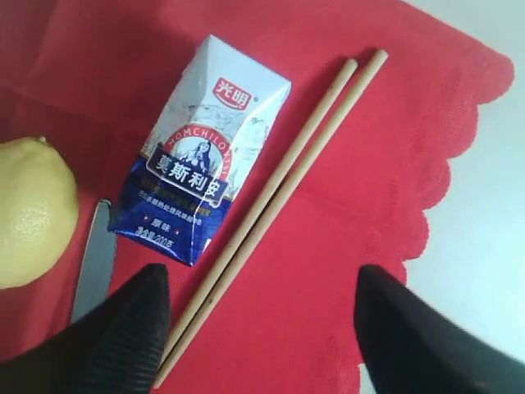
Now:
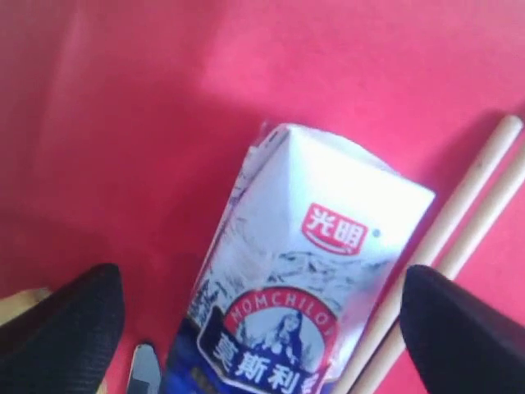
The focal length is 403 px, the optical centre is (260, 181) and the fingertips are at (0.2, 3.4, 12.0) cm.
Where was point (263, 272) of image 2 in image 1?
[189, 116]
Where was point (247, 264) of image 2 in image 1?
[180, 114]
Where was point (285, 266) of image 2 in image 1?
[202, 112]
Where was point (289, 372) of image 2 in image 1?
[201, 177]
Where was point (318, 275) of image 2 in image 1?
[221, 120]
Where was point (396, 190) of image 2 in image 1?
[268, 76]
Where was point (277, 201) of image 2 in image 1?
[200, 75]
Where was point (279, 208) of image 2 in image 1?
[200, 78]
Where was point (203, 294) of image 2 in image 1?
[151, 138]
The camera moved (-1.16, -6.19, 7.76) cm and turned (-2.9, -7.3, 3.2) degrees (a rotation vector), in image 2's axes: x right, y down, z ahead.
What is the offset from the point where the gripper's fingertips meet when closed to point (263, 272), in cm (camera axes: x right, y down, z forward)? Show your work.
In image 1: (189, 116)
Lens distortion: small
With the camera's turn undone = (189, 116) rotated by (2.9, 7.3, -3.2) degrees = (237, 99)
Shift in y = 99 - 272 = -173 px
Pixels from centre = 99 - 181 = -82 px
Depth = (focal length · move down - pixels from centre · move ahead) / shift = (403 · (-6.19) - (-82) · 7.76) / (-173) = (-2494.57 - (-636.32)) / (-173) = -1858.25 / (-173) = 10.7 cm
Right of the camera = (x - centre x) · depth / focal length = (263 - 260) · 10.7 / 403 = 0.1 cm
Down from the camera = (y - centre y) · depth / focal length = (272 - 181) · 10.7 / 403 = 2.4 cm
Offset = (right, down, depth) - fingertips = (0.1, 2.4, 10.7) - (0.2, 3.4, 12.0) = (-0.1, -1.0, -1.3) cm
Between the fingers? maybe
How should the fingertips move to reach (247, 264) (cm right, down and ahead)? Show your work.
In image 1: (180, 114)
Lens distortion: small
With the camera's turn undone = (180, 114) rotated by (2.9, 7.3, -3.2) degrees = (228, 97)
Shift in y = 97 - 264 = -167 px
Pixels from centre = 97 - 181 = -84 px
Depth = (focal length · move down - pixels from centre · move ahead) / shift = (403 · (-6.19) - (-84) · 7.76) / (-167) = (-2494.57 - (-651.84)) / (-167) = -1842.73 / (-167) = 11.0 cm
Right of the camera = (x - centre x) · depth / focal length = (247 - 260) · 11.0 / 403 = -0.4 cm
Down from the camera = (y - centre y) · depth / focal length = (264 - 181) · 11.0 / 403 = 2.3 cm
Offset = (right, down, depth) - fingertips = (-0.4, 2.3, 11.0) - (0.2, 3.4, 12.0) = (-0.6, -1.1, -1.0) cm
Between the fingers? maybe
